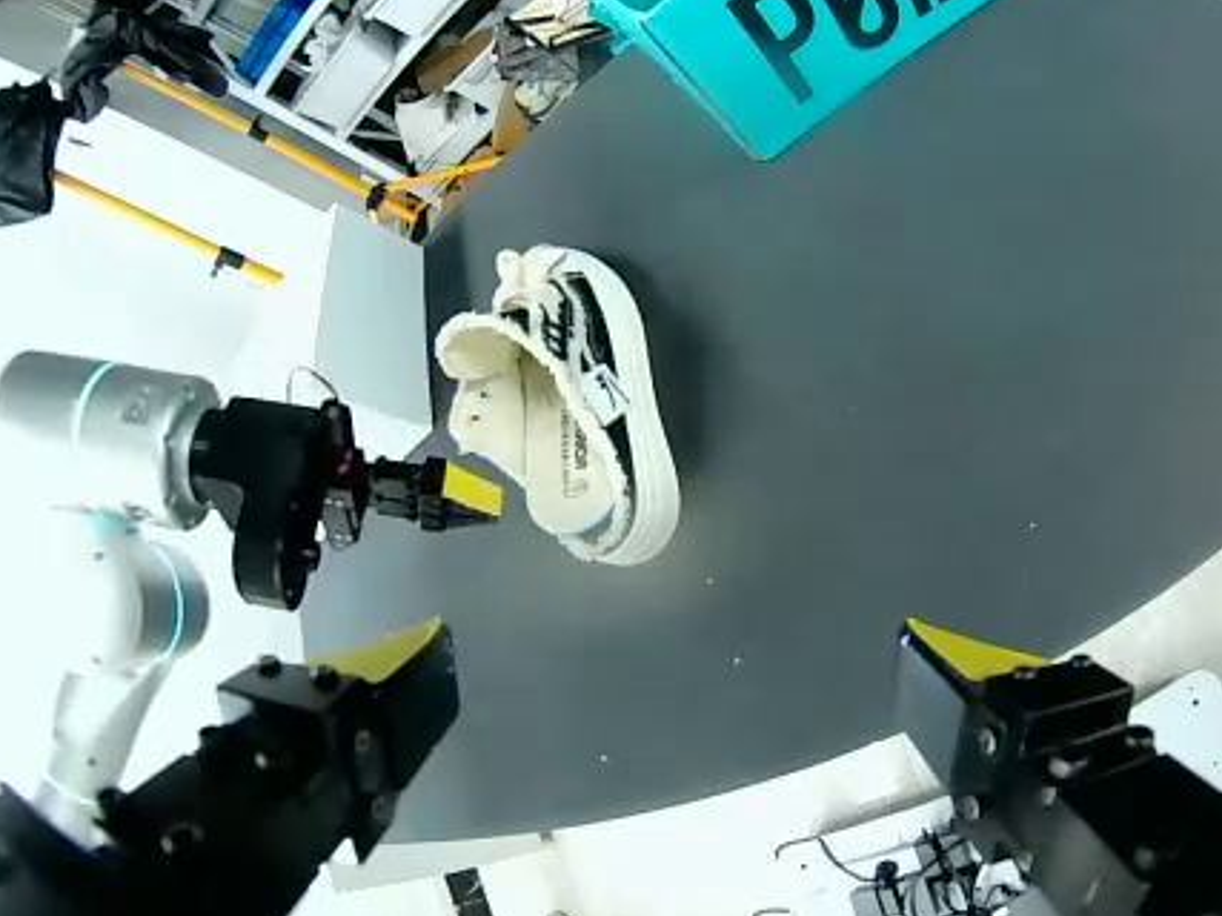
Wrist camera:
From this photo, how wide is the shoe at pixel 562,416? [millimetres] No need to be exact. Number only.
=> 135
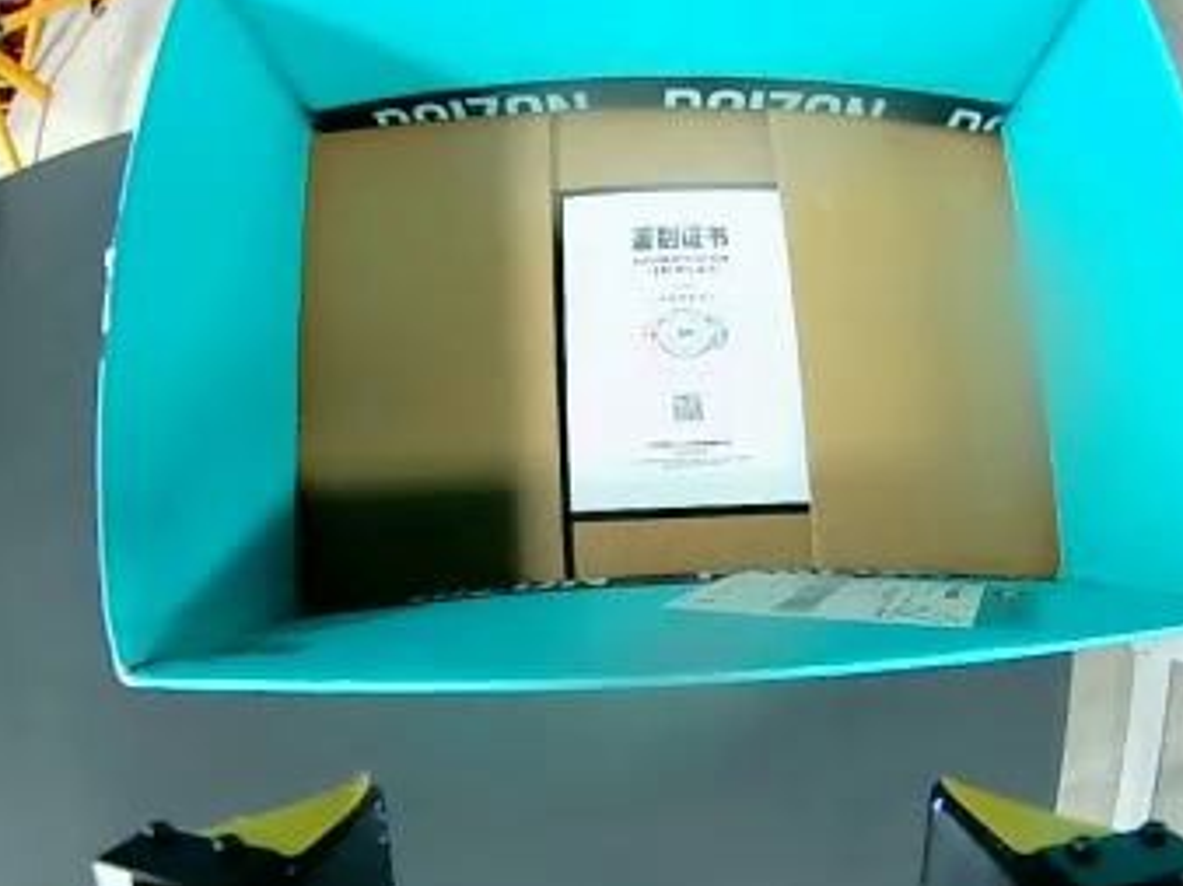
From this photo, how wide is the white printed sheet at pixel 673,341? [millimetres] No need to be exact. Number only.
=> 113
